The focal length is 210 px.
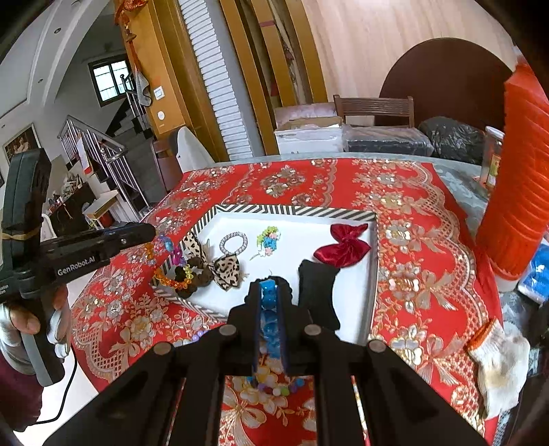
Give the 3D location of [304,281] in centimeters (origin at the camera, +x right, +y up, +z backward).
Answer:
(4.7, -5.6, -24.5)

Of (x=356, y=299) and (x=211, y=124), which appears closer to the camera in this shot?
(x=356, y=299)

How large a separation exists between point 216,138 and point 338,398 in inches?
56.28

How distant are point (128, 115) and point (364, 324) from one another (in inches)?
187.48

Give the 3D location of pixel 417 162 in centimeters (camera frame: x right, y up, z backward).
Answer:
(43.8, 20.7, -46.0)

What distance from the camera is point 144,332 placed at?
273 millimetres

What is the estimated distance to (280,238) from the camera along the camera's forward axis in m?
0.37

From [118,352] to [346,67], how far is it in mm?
1403

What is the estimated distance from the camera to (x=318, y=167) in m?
0.56

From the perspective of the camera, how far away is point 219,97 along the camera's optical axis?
3.490ft

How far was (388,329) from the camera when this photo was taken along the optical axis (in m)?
0.20

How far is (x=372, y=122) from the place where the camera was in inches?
38.02

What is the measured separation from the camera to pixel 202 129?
1.21 m

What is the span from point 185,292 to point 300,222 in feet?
0.78

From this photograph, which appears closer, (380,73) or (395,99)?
(395,99)

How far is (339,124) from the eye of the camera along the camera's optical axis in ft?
2.08

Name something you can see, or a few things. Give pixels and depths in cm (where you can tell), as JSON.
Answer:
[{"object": "tall orange bottle", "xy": [522, 178]}, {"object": "red bow", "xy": [343, 249], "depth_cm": 28.4}, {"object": "white glove", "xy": [501, 364]}, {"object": "leopard bow", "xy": [226, 268], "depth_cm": 31.0}, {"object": "black pouch", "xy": [317, 292], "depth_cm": 22.8}, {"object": "blue bead bracelet", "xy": [269, 309]}]

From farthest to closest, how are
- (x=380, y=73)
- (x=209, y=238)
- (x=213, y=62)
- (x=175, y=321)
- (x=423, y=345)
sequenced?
(x=213, y=62)
(x=380, y=73)
(x=209, y=238)
(x=175, y=321)
(x=423, y=345)
